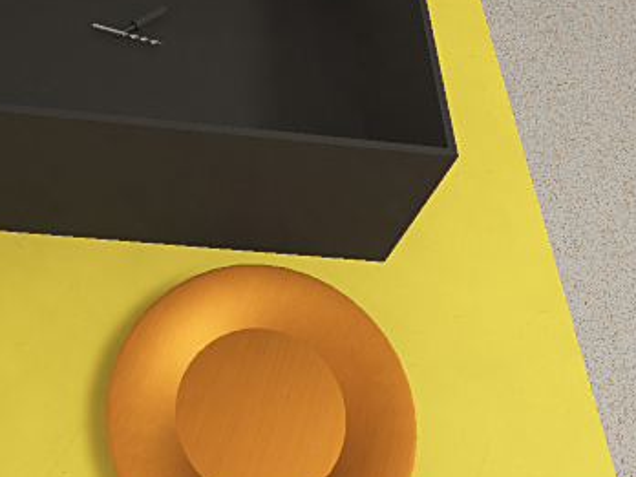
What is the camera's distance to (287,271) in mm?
419

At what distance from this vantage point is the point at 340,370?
0.406 metres

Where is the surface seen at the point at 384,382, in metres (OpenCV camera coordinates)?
(0.037, 0.081, 0.402)

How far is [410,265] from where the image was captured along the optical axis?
0.460 metres

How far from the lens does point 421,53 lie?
40.2 centimetres

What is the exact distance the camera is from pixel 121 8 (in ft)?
1.670

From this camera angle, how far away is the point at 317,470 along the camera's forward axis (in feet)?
1.239

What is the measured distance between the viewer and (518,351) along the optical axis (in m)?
0.448

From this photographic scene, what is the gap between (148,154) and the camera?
0.339 metres

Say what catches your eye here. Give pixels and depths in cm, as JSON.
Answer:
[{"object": "plate", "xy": [262, 424], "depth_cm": 38.1}]
